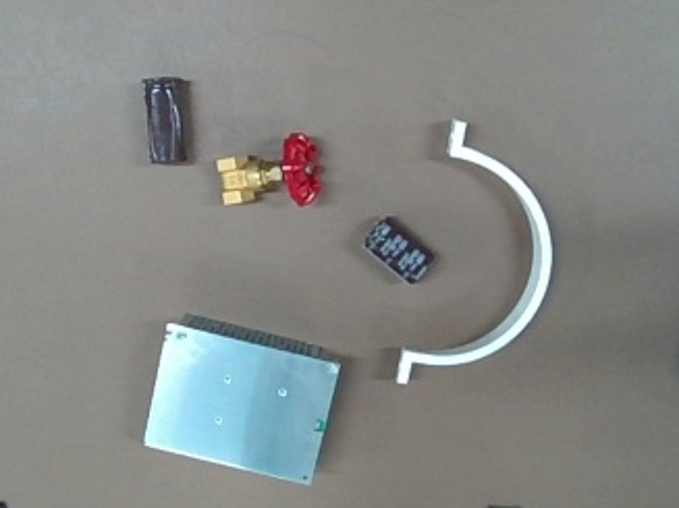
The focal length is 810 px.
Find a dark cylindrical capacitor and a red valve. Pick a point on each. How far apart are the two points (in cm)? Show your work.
Dark cylindrical capacitor: at (163, 94), depth ~ 57.9 cm
Red valve: at (302, 166), depth ~ 56.2 cm
Offset across the image ~ 11.4 cm
Depth offset = 57.9 - 56.2 = 1.7 cm
Straight-line distance = sqrt(offset across the image**2 + depth offset**2) = sqrt(11.4**2 + 1.7**2) = 11.5 cm
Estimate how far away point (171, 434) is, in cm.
60.2
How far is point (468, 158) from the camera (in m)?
0.574
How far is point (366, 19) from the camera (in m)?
0.584
